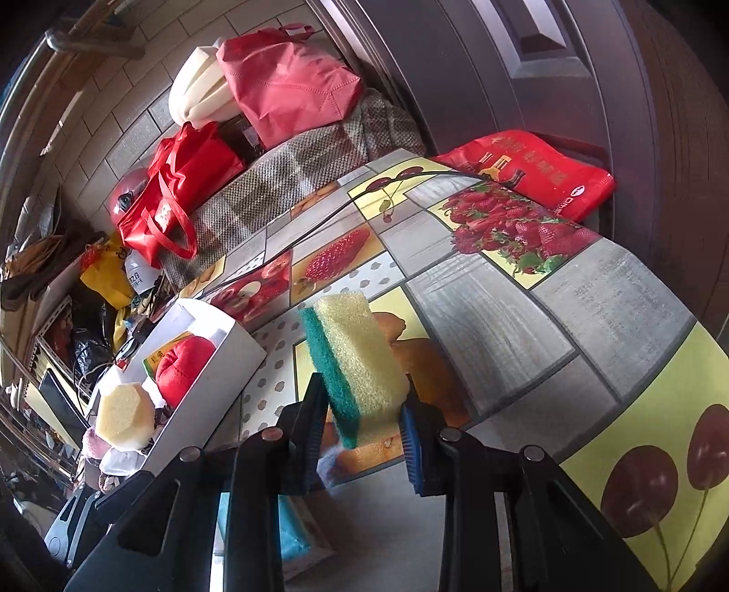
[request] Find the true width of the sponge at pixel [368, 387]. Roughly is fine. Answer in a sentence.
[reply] The sponge at pixel [368, 387] is approximately 0.03 metres in width.
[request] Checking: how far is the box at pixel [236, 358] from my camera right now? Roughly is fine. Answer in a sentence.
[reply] From the lens, the box at pixel [236, 358] is about 0.20 metres away.
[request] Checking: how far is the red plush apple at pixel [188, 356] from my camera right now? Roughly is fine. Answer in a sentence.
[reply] The image puts the red plush apple at pixel [188, 356] at a depth of 0.20 metres.
